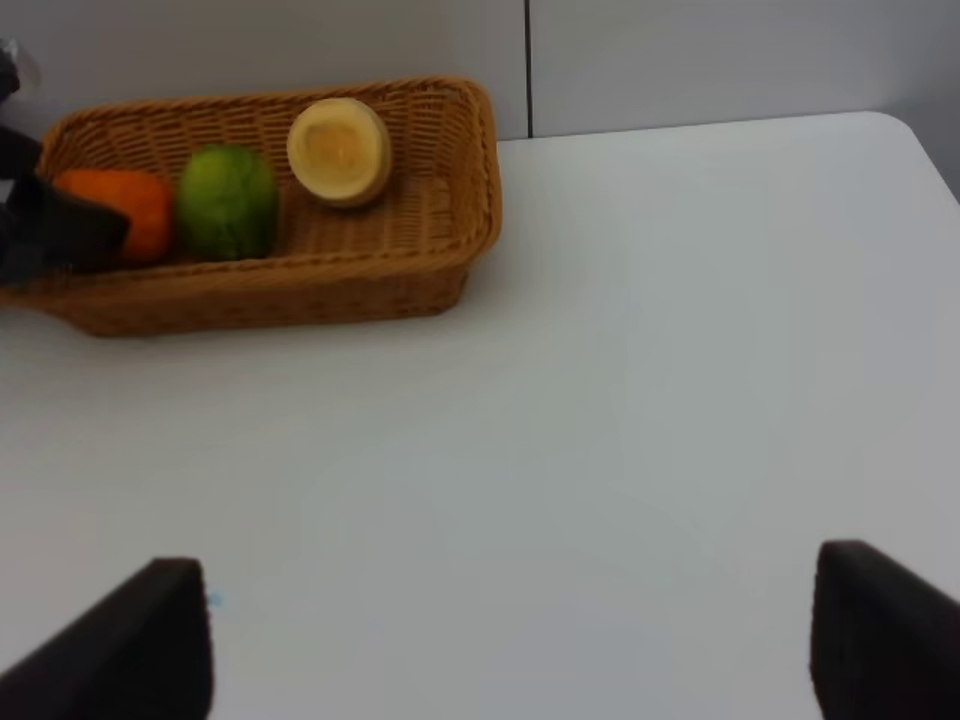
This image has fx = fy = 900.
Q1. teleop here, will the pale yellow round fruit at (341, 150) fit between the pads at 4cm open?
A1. Nope

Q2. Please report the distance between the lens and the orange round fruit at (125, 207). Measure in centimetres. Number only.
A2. 52.1

